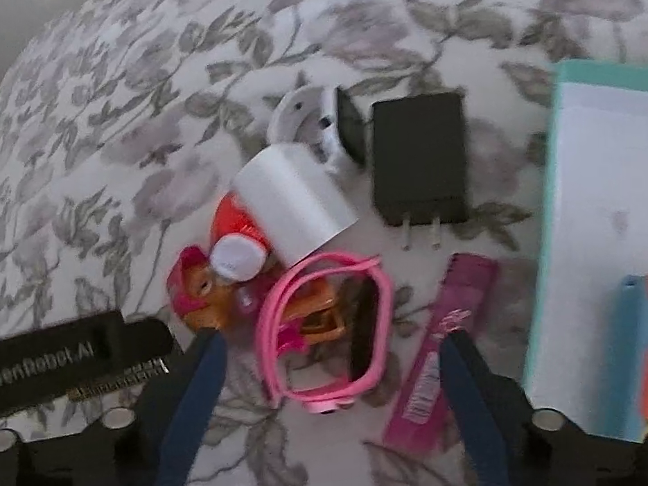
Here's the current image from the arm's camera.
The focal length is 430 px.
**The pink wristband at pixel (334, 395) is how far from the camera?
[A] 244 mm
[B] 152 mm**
B

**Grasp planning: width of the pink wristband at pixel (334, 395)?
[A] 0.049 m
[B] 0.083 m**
A

